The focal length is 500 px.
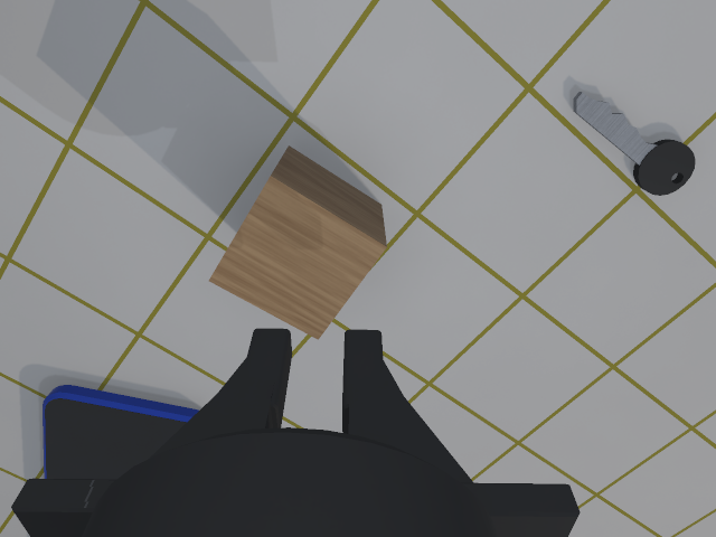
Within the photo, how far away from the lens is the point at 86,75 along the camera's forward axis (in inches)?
6.42

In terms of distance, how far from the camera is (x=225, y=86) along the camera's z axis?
0.16 m

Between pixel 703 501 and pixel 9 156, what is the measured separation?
0.34m

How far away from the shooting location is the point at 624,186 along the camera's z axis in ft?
0.59

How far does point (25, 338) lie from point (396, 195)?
0.544 ft

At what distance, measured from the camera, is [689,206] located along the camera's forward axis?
182 mm

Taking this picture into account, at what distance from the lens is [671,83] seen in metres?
0.16

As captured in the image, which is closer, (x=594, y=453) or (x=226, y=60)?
(x=226, y=60)

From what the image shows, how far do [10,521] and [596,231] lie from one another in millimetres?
315

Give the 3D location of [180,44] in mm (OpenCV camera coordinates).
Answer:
(-57, -72, 159)

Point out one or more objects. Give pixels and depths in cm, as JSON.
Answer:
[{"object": "phone", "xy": [103, 432], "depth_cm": 22.0}, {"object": "cube", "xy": [303, 245], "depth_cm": 14.6}, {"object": "key", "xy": [644, 154], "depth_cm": 17.1}]

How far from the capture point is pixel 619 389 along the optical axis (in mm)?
219

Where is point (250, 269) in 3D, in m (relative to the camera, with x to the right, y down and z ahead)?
(-0.033, 0.000, 0.150)

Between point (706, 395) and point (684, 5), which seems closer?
point (684, 5)

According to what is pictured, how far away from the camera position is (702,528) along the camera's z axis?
259mm

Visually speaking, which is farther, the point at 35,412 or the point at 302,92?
the point at 35,412

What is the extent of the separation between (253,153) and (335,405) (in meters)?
0.12

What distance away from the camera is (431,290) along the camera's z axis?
19.8cm
